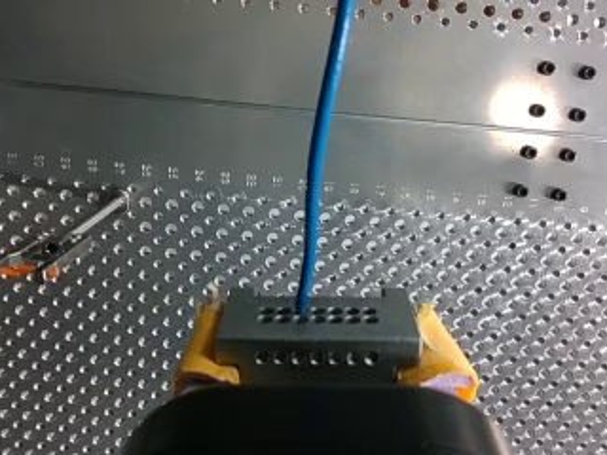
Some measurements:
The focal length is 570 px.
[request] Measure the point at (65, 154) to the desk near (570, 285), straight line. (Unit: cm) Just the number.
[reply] 41.0
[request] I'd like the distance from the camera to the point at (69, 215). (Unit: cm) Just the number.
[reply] 44.8
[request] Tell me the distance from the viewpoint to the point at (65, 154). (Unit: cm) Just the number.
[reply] 43.5
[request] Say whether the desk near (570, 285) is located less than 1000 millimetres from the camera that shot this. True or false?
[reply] true
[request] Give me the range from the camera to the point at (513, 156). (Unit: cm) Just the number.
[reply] 43.4
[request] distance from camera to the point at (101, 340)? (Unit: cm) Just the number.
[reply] 47.7
